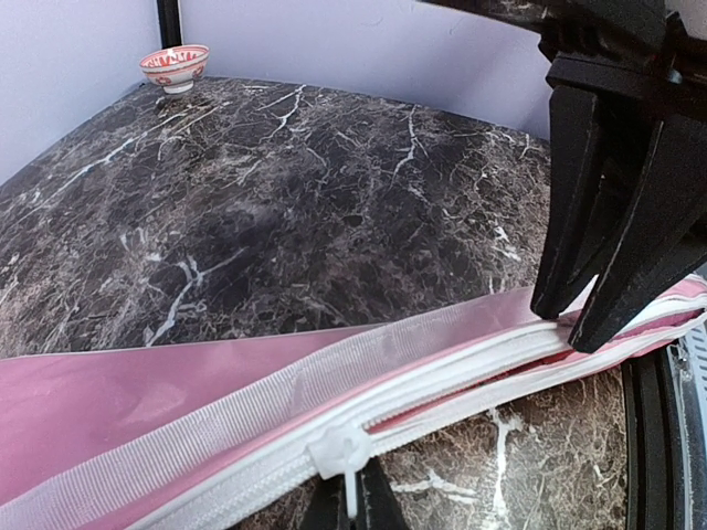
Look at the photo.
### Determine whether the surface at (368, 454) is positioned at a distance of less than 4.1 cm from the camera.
No.

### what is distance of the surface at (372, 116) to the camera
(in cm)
That's 47.1 cm.

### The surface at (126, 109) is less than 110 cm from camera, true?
Yes.

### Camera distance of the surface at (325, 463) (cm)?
Looks like 7.9 cm.

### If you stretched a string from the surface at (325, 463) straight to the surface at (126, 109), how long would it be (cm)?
My estimate is 59.8 cm.

